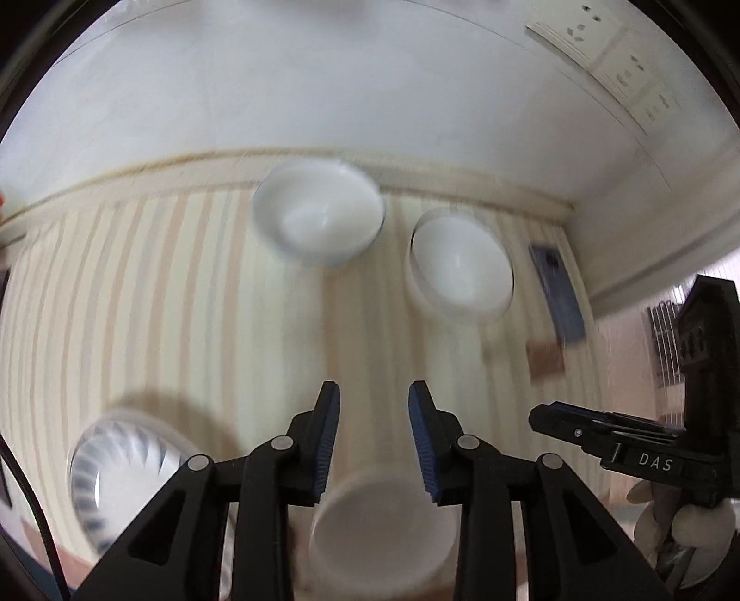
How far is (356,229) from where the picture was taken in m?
0.276

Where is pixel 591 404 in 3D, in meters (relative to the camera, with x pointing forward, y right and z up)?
(0.323, 0.338, -0.141)

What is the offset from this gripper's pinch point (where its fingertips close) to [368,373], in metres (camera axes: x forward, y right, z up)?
(0.133, -0.003, -0.022)

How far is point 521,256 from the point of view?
370 mm

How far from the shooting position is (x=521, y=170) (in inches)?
12.62

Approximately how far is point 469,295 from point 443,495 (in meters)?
0.282

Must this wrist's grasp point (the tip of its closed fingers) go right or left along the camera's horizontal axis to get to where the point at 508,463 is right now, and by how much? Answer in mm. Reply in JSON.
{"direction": "right", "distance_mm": 38}

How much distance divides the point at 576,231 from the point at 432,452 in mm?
539

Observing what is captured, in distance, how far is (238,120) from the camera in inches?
8.40

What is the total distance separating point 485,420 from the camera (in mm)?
276

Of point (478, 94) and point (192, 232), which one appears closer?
point (478, 94)

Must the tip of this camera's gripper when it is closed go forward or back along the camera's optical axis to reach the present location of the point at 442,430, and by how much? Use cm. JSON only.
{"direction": "back", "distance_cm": 5.0}

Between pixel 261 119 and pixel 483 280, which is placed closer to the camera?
pixel 261 119

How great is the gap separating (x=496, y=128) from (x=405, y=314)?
0.800 feet

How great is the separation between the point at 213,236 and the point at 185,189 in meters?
0.087

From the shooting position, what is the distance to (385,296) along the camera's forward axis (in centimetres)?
29.3

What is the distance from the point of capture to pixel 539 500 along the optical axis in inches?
1.95

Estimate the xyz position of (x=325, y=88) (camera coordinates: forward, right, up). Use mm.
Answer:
(200, -44, 209)

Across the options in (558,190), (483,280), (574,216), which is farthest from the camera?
(574,216)

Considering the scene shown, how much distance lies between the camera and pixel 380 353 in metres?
0.272

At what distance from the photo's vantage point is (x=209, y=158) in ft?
0.807

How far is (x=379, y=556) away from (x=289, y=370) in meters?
0.211

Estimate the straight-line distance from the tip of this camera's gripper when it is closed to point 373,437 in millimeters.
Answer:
139

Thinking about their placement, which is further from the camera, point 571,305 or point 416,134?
point 571,305

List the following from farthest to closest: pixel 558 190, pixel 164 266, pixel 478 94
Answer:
1. pixel 558 190
2. pixel 164 266
3. pixel 478 94

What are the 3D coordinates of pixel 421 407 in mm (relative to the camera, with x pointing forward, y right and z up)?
(92, 17, -32)

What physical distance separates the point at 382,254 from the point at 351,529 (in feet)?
0.941
